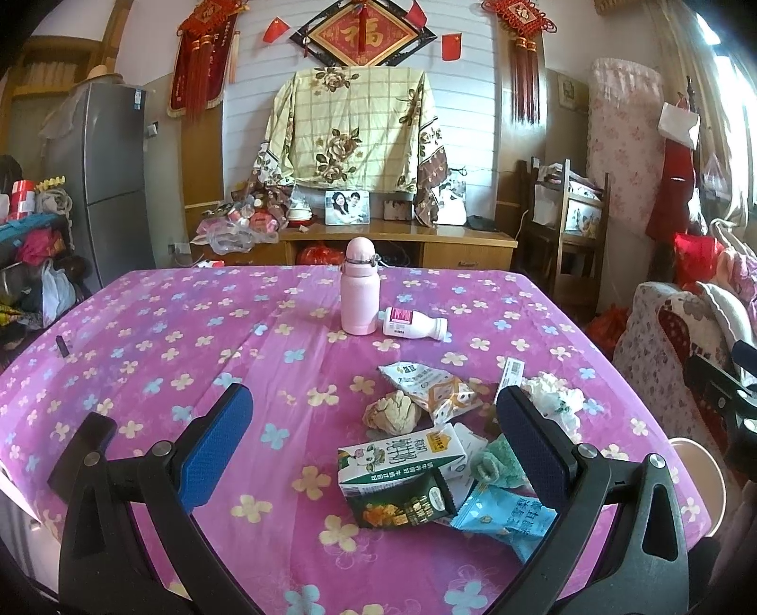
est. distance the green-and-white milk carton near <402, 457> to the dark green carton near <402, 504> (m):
0.046
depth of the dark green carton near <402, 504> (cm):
20.8
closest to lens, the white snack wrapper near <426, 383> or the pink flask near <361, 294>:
white snack wrapper
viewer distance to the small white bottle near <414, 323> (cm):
48.7
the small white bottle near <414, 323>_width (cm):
4.9
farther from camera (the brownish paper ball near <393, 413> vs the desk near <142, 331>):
desk
